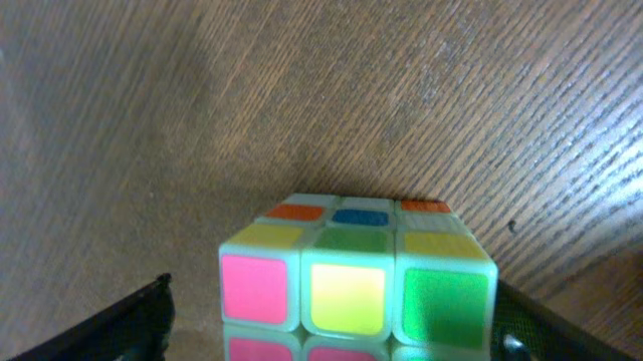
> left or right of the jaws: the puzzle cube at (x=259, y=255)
left
